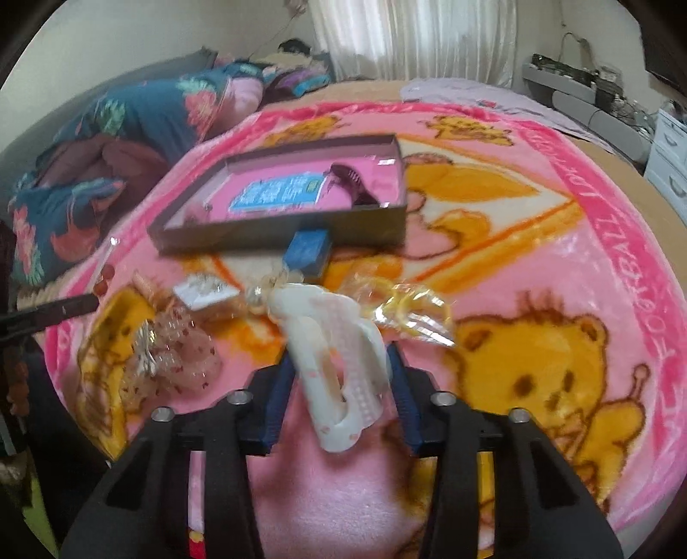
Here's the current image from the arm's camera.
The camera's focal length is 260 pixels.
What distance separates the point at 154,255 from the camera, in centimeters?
29 cm.

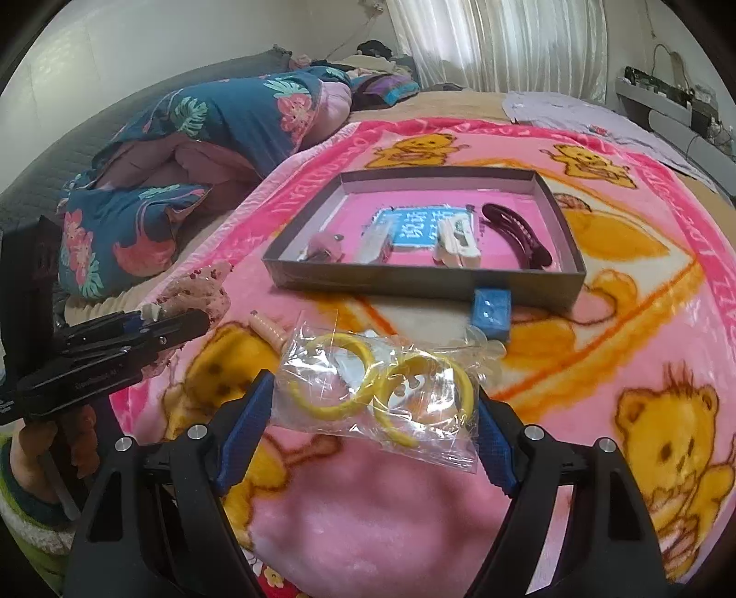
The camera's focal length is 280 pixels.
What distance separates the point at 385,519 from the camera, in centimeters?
13 cm.

